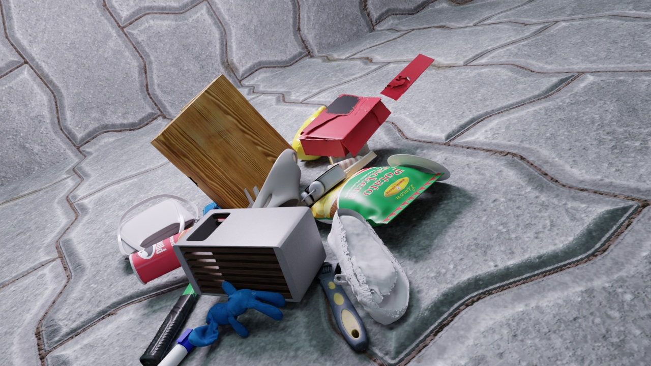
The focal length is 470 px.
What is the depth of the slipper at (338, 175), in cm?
111.8
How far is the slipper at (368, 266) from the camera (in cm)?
76.5
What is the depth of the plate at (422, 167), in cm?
98.5
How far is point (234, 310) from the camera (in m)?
0.734
